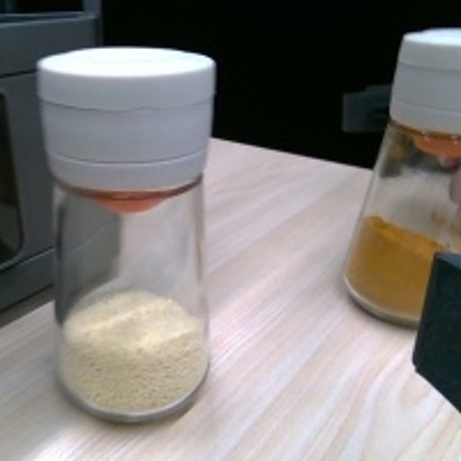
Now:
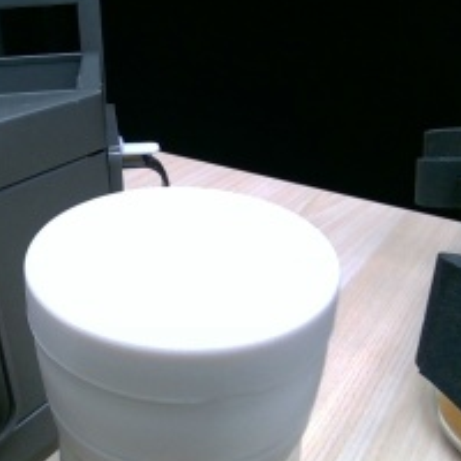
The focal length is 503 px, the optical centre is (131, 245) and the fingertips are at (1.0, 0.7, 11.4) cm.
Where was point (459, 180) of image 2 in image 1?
[371, 108]
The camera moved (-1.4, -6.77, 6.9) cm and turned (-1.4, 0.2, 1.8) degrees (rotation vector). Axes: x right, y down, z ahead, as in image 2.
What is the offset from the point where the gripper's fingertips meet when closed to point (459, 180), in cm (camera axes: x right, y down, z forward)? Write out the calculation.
In image 1: (371, 108)
Lens distortion: small
With the camera's turn undone = (371, 108) rotated by (1.4, -0.2, -1.8) degrees = (366, 87)
Shift in x = 366 − 459 = -93 px
Pixels from centre = 366 − 131 = 235 px
Depth = (focal length × move right − pixels from centre × move ahead) / shift = (503 × (-1.4) − 235 × 6.9) / (-93) = (-704.2 − 1621.5) / (-93) = -2325.7 / (-93) = 25.0 cm
Right of the camera ≈ 16.5 cm
Down from the camera ≈ -3.2 cm
From the fingertips = (right, down, depth) − fingertips = (16.5, -3.2, 25.0) − (1.0, 0.7, 11.4) = (15.5, -3.9, 13.6) cm
Between the fingers? no
